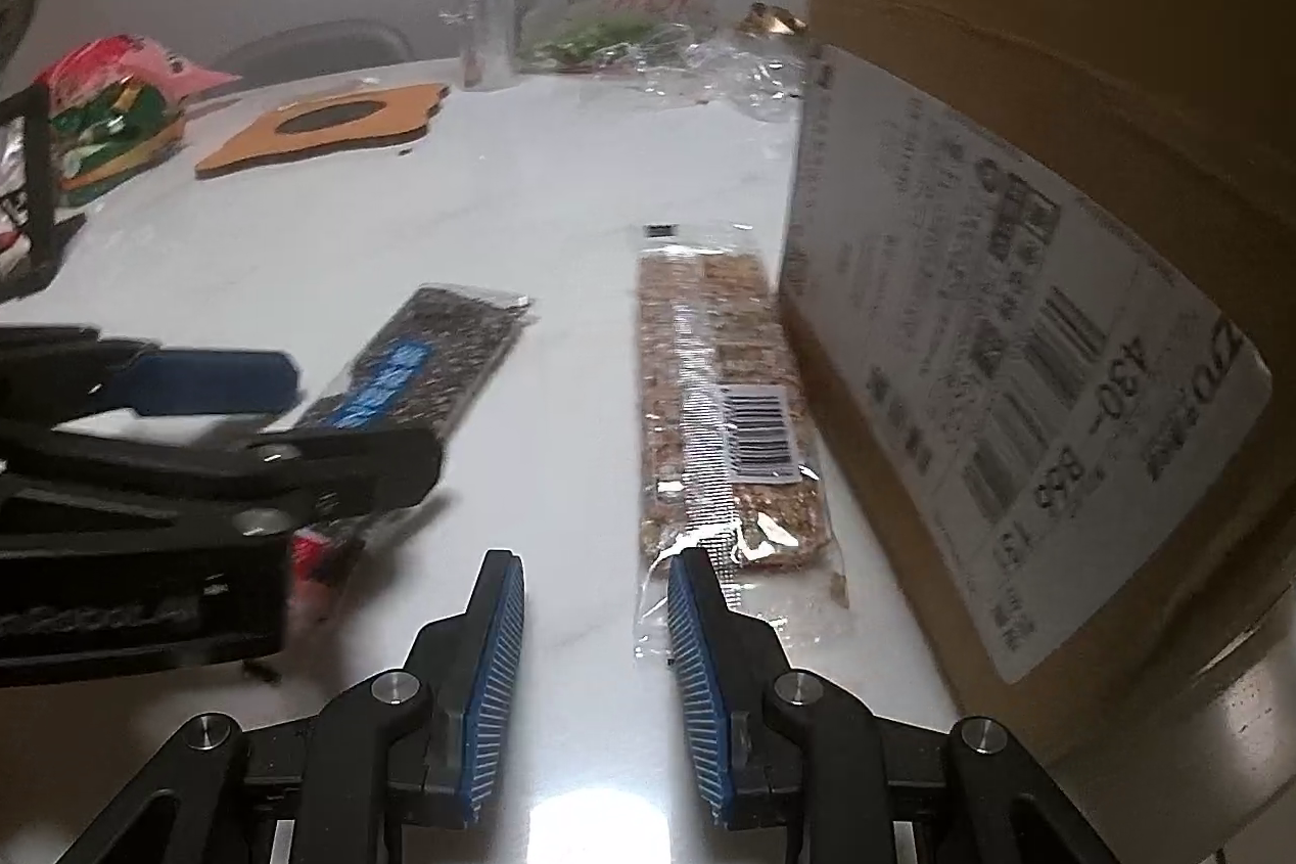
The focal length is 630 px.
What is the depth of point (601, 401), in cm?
18.1
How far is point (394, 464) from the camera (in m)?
0.131
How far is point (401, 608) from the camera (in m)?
0.129
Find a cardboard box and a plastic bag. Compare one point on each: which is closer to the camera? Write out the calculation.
Cardboard box: pixel (1094, 309), depth ~ 6.4 cm
Plastic bag: pixel (730, 465), depth ~ 14.7 cm
Comparison: 6.4 < 14.7
Answer: cardboard box
